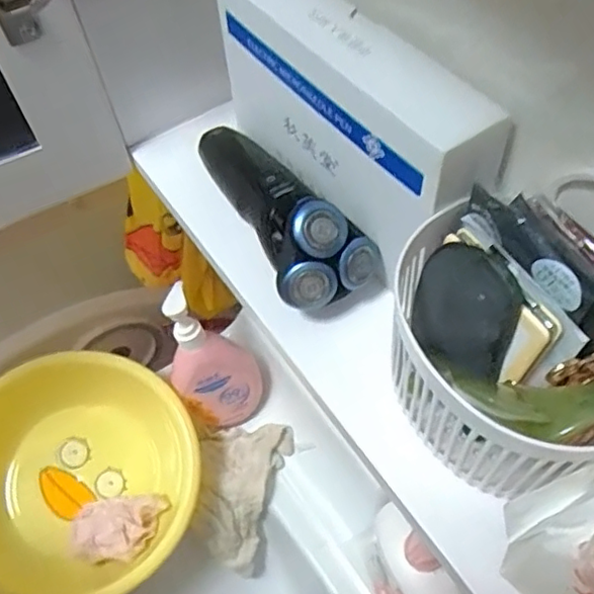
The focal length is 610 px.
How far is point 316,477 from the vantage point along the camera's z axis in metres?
0.746

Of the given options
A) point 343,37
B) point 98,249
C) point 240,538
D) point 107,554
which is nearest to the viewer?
point 343,37

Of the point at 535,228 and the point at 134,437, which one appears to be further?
the point at 134,437

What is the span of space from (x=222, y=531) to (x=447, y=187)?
47.9cm

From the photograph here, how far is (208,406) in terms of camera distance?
2.098 ft

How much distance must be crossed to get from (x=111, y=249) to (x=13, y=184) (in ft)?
1.497

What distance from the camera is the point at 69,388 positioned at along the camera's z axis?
0.585 m

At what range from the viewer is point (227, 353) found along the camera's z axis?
0.611 metres

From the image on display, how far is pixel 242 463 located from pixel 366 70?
0.468 metres

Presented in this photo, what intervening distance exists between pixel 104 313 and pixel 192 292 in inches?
4.30

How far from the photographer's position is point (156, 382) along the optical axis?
0.596 m

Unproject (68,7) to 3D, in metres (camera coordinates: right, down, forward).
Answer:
(-0.124, -0.157, 0.324)

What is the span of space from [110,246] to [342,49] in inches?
24.50

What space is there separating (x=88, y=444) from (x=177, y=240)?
24.6 cm

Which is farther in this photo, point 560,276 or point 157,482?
point 157,482

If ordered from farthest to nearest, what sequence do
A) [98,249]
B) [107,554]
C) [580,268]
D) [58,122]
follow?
[98,249]
[107,554]
[58,122]
[580,268]

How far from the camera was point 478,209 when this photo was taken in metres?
0.266

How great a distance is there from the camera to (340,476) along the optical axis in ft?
2.457

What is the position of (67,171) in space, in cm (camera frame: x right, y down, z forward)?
(-15.6, -8.5, 40.9)

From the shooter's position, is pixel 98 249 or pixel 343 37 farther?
pixel 98 249

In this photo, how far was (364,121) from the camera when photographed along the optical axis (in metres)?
0.287

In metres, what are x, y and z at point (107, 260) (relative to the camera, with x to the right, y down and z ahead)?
(-0.265, -0.051, 0.847)

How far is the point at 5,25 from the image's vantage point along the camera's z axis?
1.009 ft
